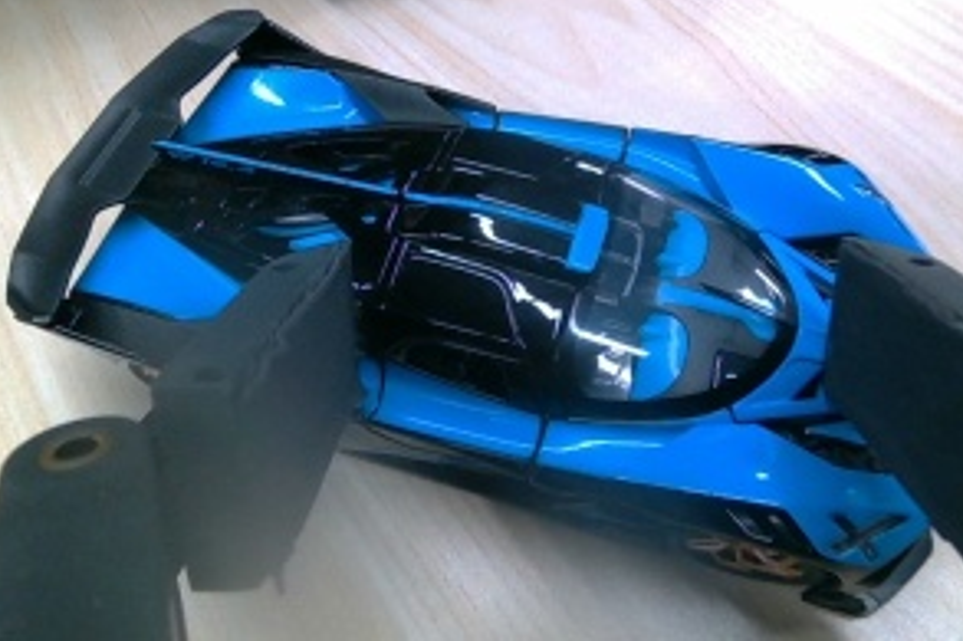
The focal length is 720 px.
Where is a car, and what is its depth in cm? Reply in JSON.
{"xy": [593, 258], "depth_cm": 10.1}
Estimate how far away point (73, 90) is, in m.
0.18
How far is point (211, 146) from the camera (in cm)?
12.6
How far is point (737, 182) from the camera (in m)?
0.12
